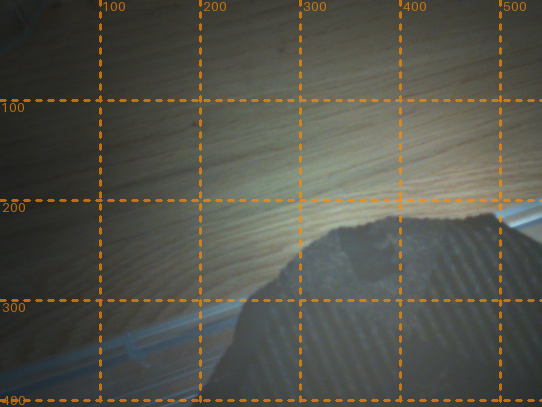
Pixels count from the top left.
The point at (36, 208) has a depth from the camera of 20 cm.
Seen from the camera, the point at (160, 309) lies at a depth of 19 cm.
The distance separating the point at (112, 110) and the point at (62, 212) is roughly 5 cm.
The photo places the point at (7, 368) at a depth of 18 cm.
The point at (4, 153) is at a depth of 20 cm.
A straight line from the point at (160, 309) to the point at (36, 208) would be 6 cm long.
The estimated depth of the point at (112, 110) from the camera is 21 cm.
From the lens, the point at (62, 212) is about 20 cm away.
